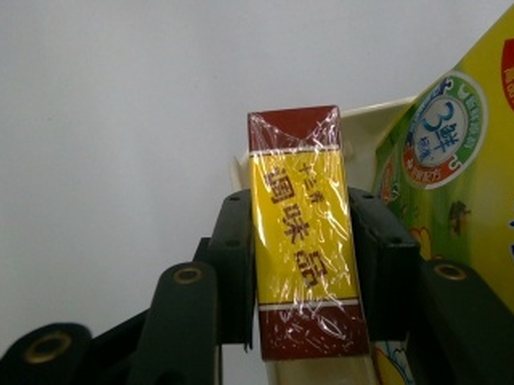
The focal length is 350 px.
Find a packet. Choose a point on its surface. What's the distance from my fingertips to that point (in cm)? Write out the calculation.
Where the fingertips would meet: at (296, 212), depth ≈ 11.2 cm
Packet: at (310, 318), depth ≈ 8.2 cm
Forward = object depth − fingertip depth = 8.2 − 11.2 = -3.0 cm
Right of the fingertips ≈ 0.1 cm
Down from the fingertips ≈ 2.3 cm
Distance = √(forward² + right² + down²) = √((-3.0)² + 0.1² + 2.3²) = 3.8 cm
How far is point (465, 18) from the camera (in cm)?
23.4
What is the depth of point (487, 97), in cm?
10.4
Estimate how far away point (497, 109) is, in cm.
10.0
